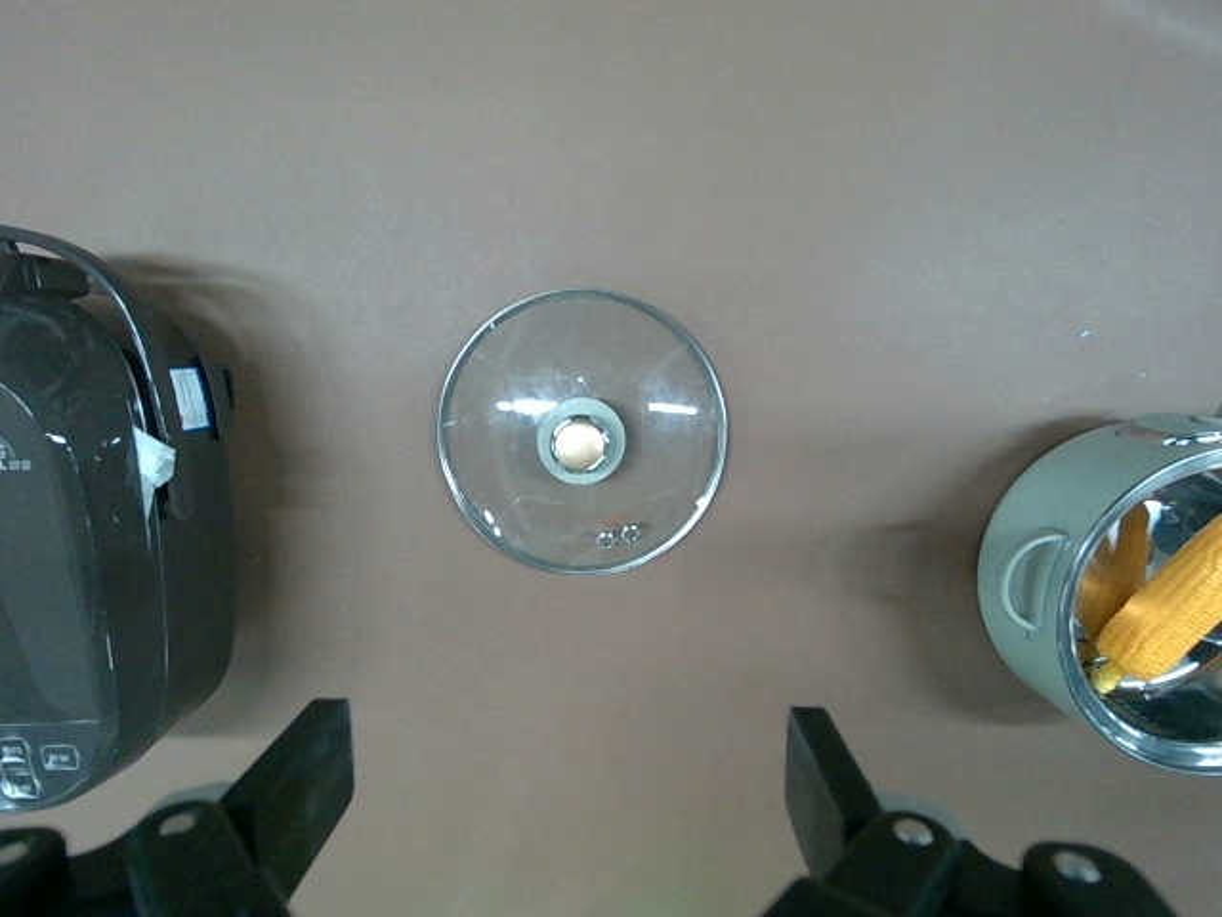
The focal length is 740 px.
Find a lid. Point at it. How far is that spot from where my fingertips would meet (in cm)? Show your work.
Where the fingertips would meet: at (570, 746), depth ~ 16.4 cm
Lid: at (583, 405), depth ~ 58.6 cm
Forward = object depth - fingertip depth = 58.6 - 16.4 = 42.2 cm
Right of the fingertips ~ -1.6 cm
Down from the fingertips ~ -11.0 cm
Distance = sqrt(forward**2 + right**2 + down**2) = sqrt(42.2**2 + (-1.6)**2 + (-11.0)**2) = 43.6 cm
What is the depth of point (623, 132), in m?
0.585
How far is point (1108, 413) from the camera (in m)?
0.619
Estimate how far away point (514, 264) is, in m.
0.601
